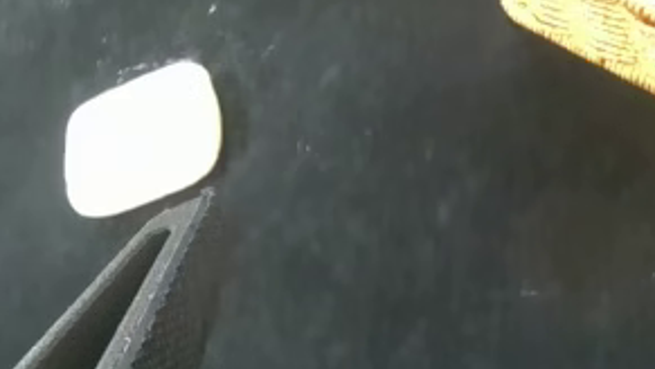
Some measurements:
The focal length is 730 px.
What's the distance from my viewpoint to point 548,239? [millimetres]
279 millimetres.
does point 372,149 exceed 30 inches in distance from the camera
No.
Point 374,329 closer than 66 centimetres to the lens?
Yes.
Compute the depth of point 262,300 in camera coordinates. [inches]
13.2 inches.
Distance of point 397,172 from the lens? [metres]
0.324 metres.
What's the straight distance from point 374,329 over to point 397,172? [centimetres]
7.0 centimetres.
